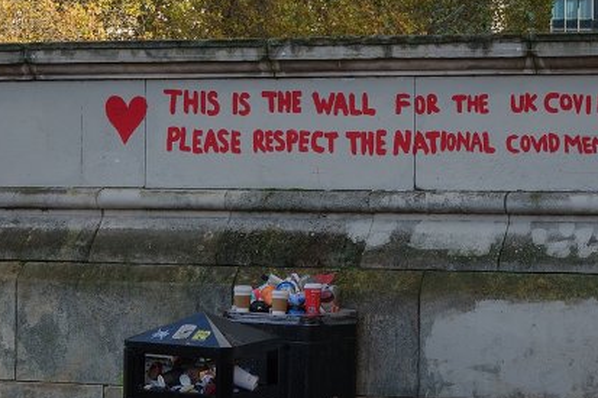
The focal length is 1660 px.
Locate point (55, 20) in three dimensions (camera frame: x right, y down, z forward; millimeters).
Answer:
(-4944, -3625, 33951)

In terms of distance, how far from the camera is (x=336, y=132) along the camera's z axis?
30.2 ft

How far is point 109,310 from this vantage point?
30.7ft

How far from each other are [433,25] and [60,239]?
127 ft

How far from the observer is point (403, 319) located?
875 centimetres

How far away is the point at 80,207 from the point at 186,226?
689mm

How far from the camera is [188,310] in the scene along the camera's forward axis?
917 centimetres

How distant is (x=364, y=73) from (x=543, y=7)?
1783 inches

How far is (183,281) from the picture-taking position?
363 inches

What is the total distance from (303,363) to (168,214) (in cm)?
167

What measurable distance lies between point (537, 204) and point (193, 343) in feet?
7.09

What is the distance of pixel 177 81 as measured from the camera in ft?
31.3

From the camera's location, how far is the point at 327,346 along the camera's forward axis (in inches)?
331

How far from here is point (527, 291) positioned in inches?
338

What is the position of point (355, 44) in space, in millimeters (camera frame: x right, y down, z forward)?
(307, -845, 9035)

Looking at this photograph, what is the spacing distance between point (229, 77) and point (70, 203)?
121cm

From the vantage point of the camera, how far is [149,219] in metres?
9.56

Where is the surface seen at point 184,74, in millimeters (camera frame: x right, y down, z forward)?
(-652, -710, 9492)
